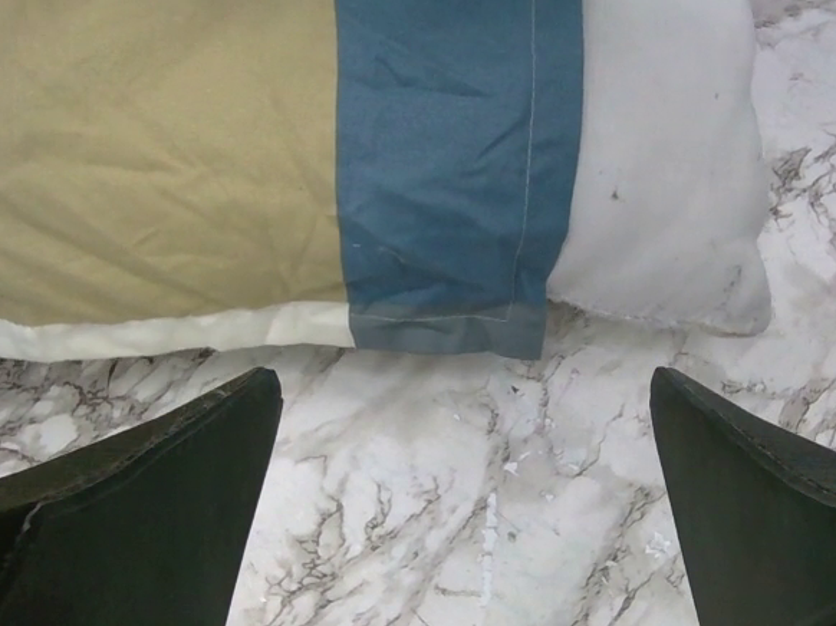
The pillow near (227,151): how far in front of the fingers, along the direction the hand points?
13.4 cm
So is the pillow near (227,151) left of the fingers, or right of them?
left
